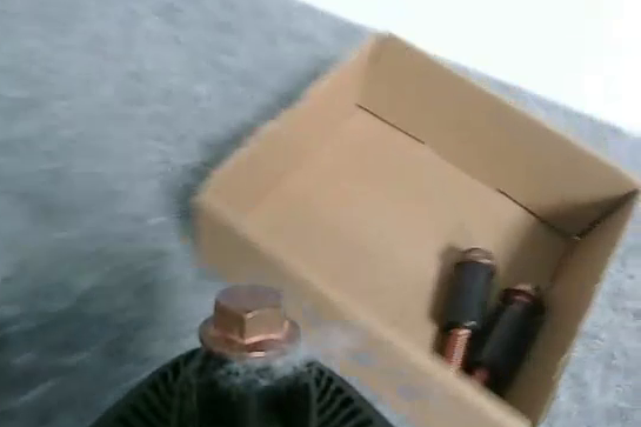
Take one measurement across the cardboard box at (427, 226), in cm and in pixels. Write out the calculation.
True span ≈ 15.7 cm
Edge pixels: (281, 113), (573, 339)
Span in the image = √((573 − 281)² + (339 − 113)²) = 369 px
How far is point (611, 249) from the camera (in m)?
0.24
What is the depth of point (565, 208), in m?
0.28
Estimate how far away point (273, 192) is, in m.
0.28
